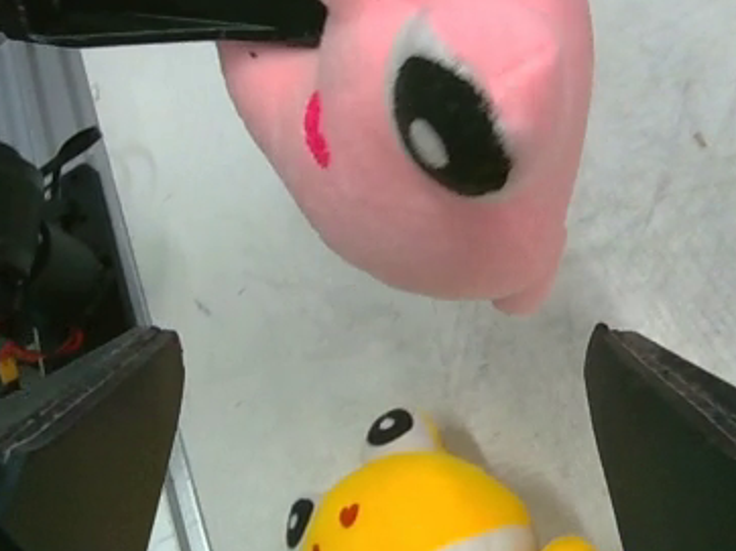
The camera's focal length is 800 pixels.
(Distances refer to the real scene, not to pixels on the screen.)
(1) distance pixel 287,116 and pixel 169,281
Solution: 0.365 m
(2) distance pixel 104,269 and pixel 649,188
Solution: 0.351 m
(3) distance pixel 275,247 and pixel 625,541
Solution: 0.394 m
